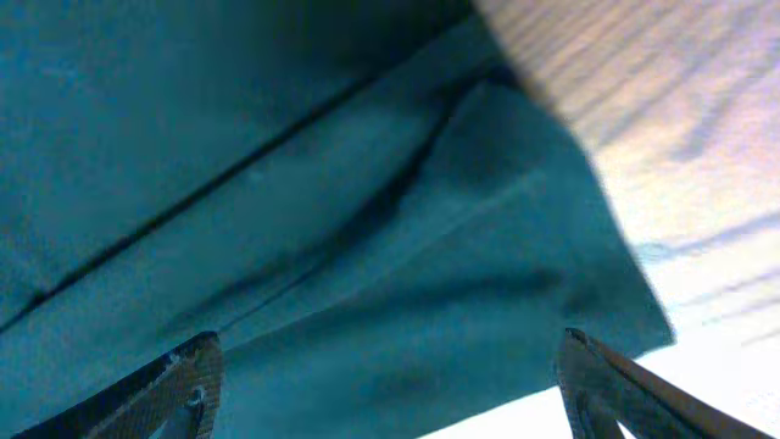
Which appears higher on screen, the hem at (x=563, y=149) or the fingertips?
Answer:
In the shot, the hem at (x=563, y=149) appears higher than the fingertips.
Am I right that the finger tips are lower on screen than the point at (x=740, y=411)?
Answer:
No.
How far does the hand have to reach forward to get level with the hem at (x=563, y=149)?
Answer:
Around 0.072 meters forward.
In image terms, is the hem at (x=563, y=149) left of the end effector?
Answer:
No
